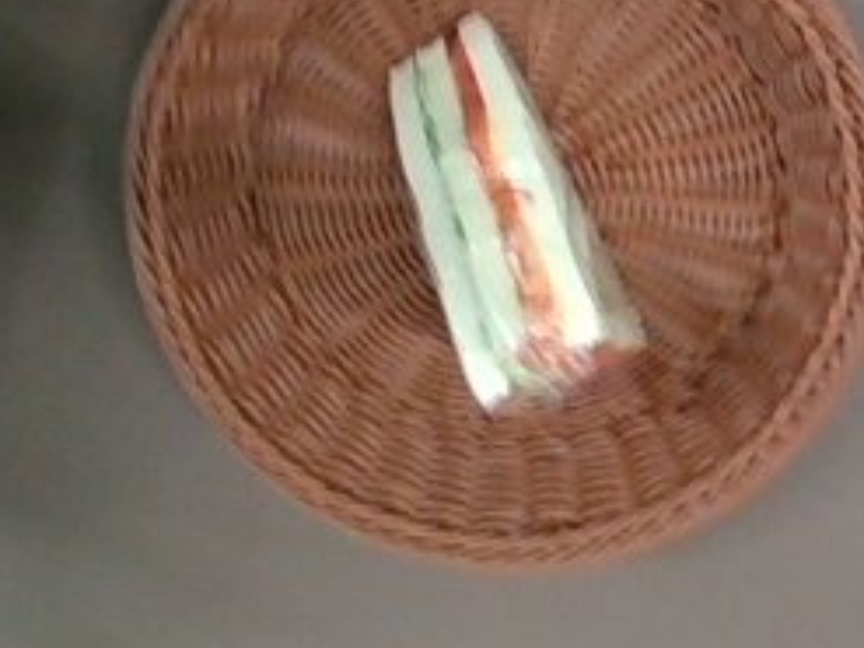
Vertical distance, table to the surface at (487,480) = 3.1 cm
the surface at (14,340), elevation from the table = 0.0 cm
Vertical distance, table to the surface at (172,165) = 4.9 cm
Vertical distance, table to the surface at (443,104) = 5.6 cm
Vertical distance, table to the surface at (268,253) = 1.7 cm
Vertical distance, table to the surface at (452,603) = 0.0 cm
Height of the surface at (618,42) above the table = 1.7 cm
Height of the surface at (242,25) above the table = 3.7 cm
